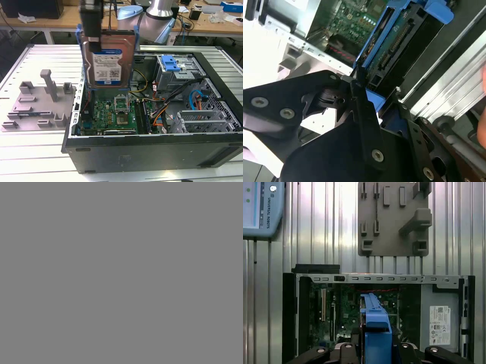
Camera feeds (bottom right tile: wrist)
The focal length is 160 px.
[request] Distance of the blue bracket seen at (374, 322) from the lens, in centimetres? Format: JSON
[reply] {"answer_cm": 12.8}
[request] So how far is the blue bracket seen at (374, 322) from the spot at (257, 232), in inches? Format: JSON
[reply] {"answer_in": 17.1}
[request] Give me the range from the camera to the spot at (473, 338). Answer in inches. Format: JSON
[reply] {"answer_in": 12.2}
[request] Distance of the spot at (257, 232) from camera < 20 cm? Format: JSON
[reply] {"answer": false}
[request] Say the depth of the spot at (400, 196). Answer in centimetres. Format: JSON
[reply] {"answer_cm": 46.1}
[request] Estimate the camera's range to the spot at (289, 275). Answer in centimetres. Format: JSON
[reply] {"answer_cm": 28.5}
